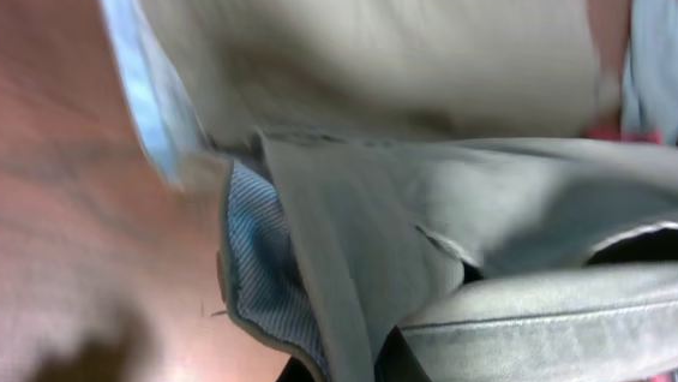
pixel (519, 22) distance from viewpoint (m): 0.45
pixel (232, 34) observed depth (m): 0.31
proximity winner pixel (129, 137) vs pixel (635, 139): pixel (129, 137)
